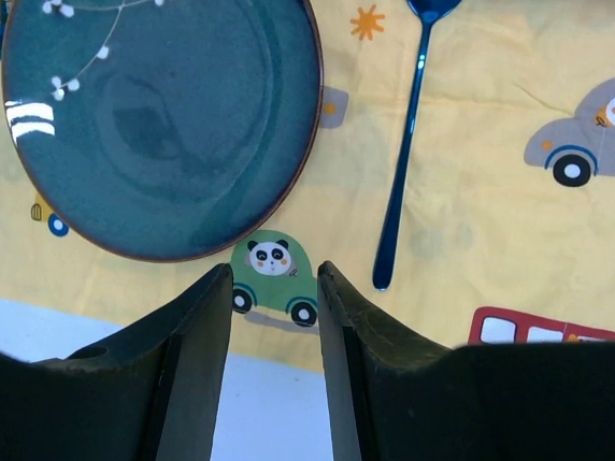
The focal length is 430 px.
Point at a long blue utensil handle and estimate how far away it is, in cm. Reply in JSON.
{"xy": [384, 267], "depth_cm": 25.9}
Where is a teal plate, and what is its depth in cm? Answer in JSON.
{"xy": [163, 73], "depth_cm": 27.1}
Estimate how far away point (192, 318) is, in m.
0.093
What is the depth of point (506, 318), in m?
0.245
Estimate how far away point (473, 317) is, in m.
0.250
